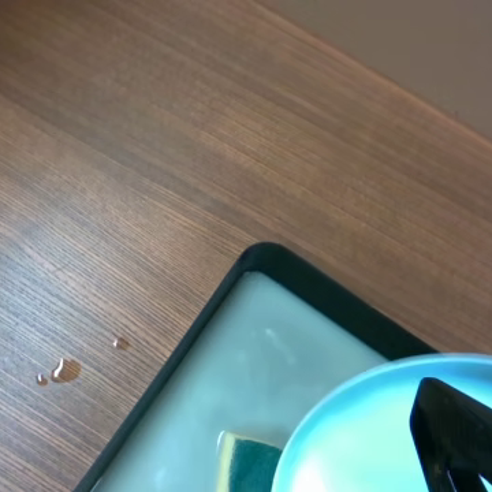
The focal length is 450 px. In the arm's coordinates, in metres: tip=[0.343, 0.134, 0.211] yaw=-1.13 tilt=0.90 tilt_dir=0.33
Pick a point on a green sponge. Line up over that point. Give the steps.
Green sponge: pixel (248, 455)
Spot straight below the gripper: (144, 437)
Error right in the picture ≈ 0.062 m
Error up in the picture ≈ -0.011 m
Picture right, in the arm's axes = (cos(yaw), sin(yaw)) = (cos(-1.13), sin(-1.13)) = (0.427, -0.904)
Picture up, in the arm's axes = (-sin(yaw), cos(yaw)) = (0.904, 0.427)
Move = error right × picture right + error up × picture up = 0.062 × (0.427, -0.904) + (-0.011) × (0.904, 0.427) = (0.017, -0.061) m
New position = tip + move = (0.343, 0.134) + (0.017, -0.061) = (0.360, 0.073) m
Distance to move = √(0.017² + (-0.061)²) = 0.063 m
Lined up before the move (within 0.02 m)? 0.063 ≥ 0.02, so no
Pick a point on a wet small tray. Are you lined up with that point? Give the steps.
Wet small tray: pixel (287, 335)
Spot straight below the gripper: (144, 437)
Error right in the picture ≈ 0.104 m
Error up in the picture ≈ 0.073 m
Picture right, in the arm's axes = (cos(yaw), sin(yaw)) = (cos(-1.13), sin(-1.13)) = (0.427, -0.904)
Picture up, in the arm's axes = (-sin(yaw), cos(yaw)) = (0.904, 0.427)
Move = error right × picture right + error up × picture up = 0.104 × (0.427, -0.904) + 0.073 × (0.904, 0.427) = (0.110, -0.063) m
New position = tip + move = (0.343, 0.134) + (0.110, -0.063) = (0.453, 0.071) m
Distance to move = √(0.110² + (-0.063)²) = 0.127 m
Lined up (within 0.02 m)? 0.127 ≥ 0.02, so no
